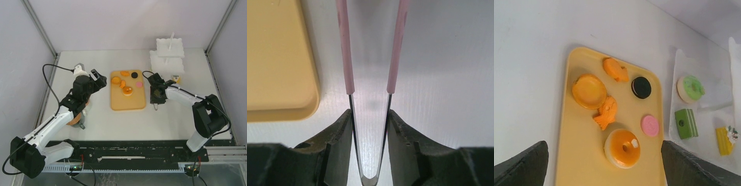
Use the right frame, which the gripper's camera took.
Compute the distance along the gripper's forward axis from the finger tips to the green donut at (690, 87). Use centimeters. 30.7 cm
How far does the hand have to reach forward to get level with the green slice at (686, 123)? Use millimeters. 219 mm
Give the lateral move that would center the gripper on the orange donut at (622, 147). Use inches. right by 1.1 in
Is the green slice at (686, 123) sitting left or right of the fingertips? right
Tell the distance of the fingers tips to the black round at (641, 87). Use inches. 13.0 in
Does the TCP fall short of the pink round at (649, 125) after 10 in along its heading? no
